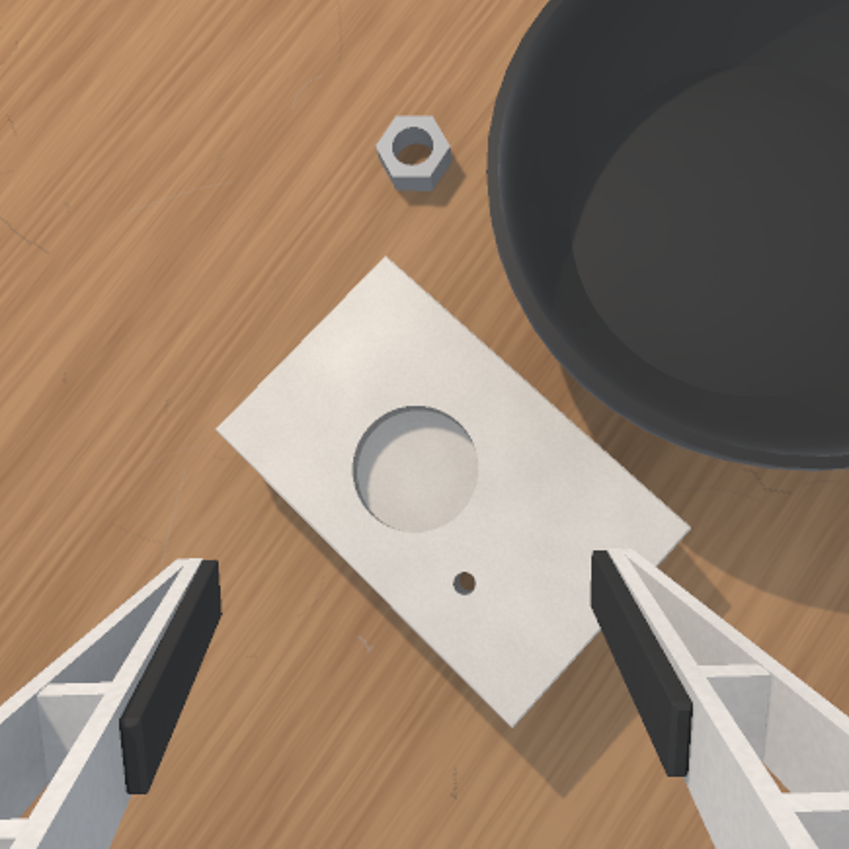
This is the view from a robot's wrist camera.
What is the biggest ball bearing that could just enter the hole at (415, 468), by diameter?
1.3 inches

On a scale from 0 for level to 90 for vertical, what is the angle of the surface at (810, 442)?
59°

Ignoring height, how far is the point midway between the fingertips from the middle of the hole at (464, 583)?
0.2 inches

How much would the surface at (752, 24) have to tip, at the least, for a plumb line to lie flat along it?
44°

